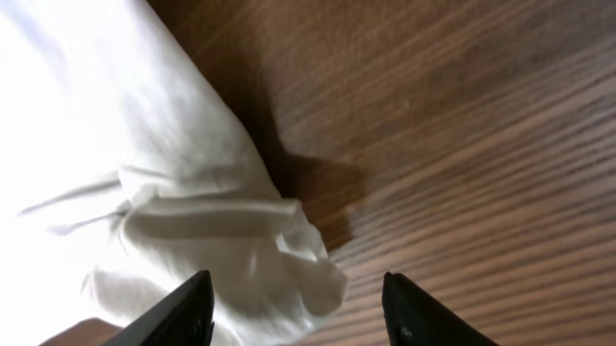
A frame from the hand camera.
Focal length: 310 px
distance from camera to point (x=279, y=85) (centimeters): 13
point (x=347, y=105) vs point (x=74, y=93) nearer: point (x=347, y=105)
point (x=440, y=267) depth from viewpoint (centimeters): 14
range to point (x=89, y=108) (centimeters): 15
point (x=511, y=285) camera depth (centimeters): 13
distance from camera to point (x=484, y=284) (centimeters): 14
